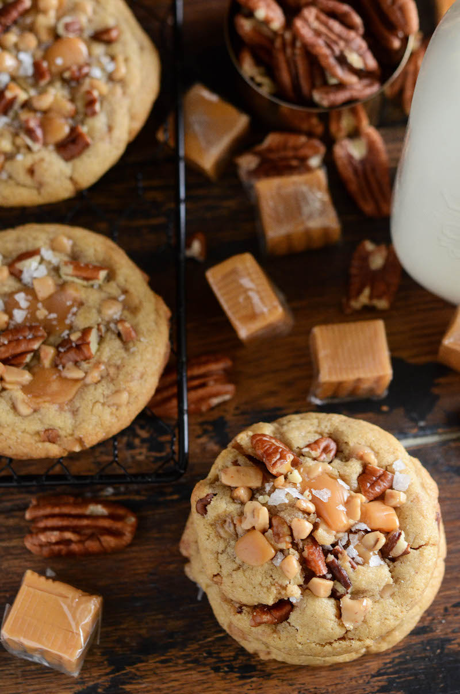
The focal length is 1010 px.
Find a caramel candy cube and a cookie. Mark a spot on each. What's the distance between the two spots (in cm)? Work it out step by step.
Caramel candy cube: pixel (209, 130), depth ≈ 31.8 cm
Cookie: pixel (316, 540), depth ≈ 26.2 cm
Offset in the image plane ≈ 12.2 cm
Depth offset = 31.8 − 26.2 = 5.6 cm
Distance = √(offset in the image plane² + depth offset²) = √(12.2² + 5.6²) = 13.4 cm
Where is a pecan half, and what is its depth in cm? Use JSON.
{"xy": [77, 527], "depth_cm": 29.6}
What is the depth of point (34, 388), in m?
0.277
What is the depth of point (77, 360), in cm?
27.7
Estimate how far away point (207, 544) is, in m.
0.268
